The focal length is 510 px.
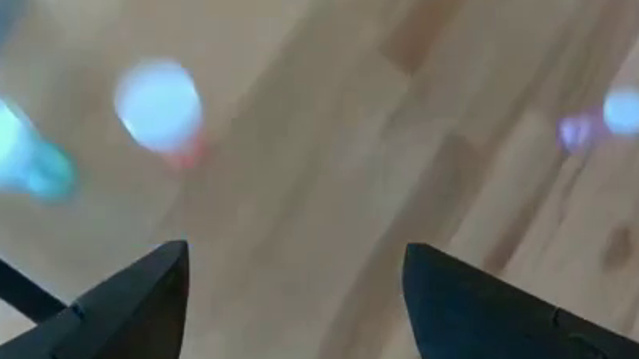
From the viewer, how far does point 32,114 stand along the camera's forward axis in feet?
0.704

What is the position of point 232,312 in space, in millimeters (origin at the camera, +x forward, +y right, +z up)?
(357, -63, -94)

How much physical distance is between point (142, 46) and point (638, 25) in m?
0.400

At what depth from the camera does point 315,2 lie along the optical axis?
403mm

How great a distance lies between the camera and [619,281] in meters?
0.400

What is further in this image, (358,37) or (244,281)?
(358,37)

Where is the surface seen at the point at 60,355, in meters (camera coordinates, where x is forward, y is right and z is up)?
(0.057, -0.031, -0.021)

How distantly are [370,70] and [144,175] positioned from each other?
0.231 m

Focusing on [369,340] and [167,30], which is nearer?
[167,30]

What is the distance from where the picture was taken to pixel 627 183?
0.413 metres

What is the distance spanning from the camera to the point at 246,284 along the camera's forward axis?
1.186ft

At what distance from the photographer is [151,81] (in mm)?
161

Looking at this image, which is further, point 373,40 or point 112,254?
point 373,40

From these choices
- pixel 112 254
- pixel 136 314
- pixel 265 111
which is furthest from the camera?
pixel 265 111

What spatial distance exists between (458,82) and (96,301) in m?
0.375

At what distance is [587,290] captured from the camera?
395 millimetres

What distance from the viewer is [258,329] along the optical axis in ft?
1.174

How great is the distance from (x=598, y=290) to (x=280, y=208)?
0.788ft

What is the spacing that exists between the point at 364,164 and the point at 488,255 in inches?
4.42

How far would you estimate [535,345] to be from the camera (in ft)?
0.226

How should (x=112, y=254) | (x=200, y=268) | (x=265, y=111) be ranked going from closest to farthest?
(x=112, y=254) → (x=200, y=268) → (x=265, y=111)

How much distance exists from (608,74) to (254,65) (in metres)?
0.286

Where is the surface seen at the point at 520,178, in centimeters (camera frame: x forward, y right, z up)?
(40.2, 14.9, 0.1)
